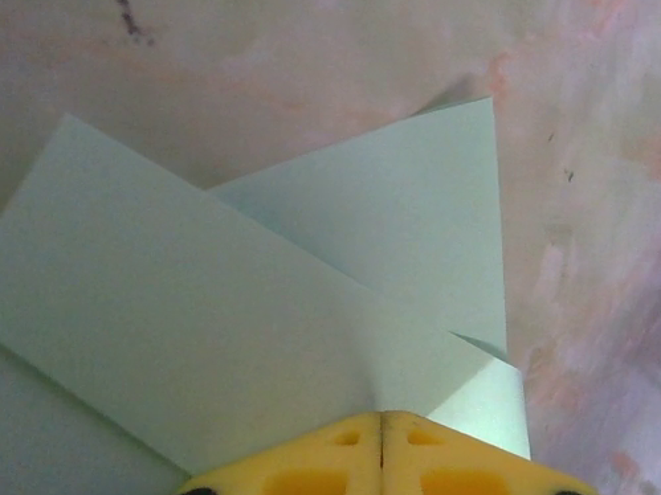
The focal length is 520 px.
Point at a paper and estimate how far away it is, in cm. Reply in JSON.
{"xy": [209, 335], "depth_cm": 6.6}
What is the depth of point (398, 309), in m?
0.093
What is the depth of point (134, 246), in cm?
5.6
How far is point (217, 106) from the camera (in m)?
0.060
